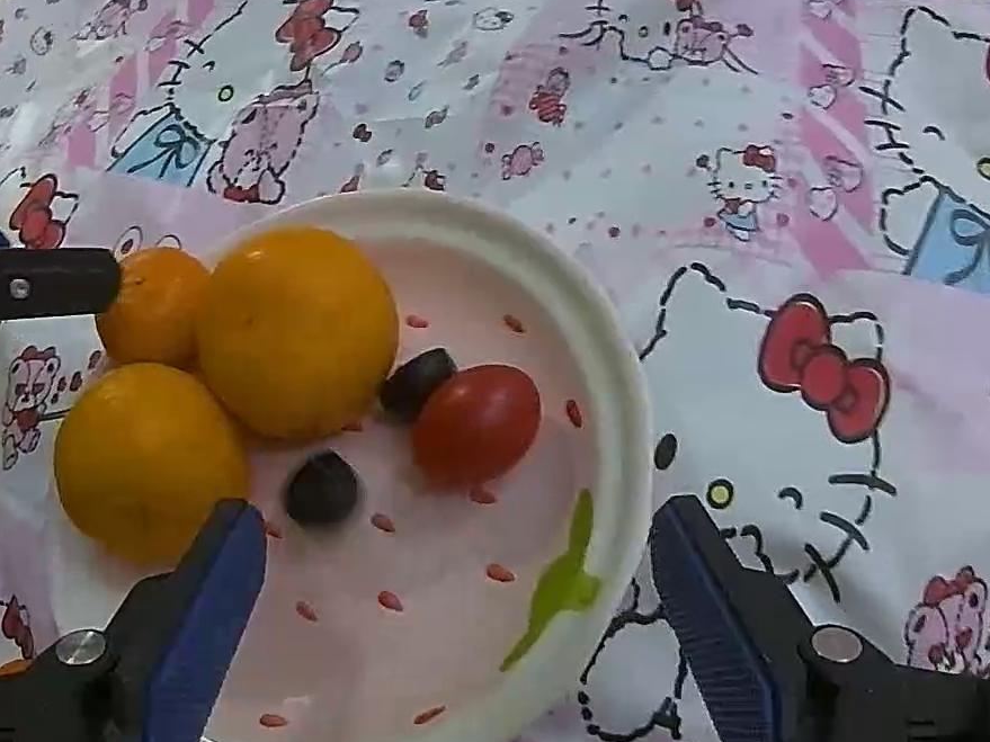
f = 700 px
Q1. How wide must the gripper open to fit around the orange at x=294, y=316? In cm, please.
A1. 6.0 centimeters

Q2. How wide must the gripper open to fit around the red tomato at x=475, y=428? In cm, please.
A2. 4.0 centimeters

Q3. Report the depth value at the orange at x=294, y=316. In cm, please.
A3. 19.0 centimeters

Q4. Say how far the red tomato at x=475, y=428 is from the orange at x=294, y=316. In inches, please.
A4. 2.3 inches

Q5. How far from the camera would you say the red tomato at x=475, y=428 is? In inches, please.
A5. 7.2 inches

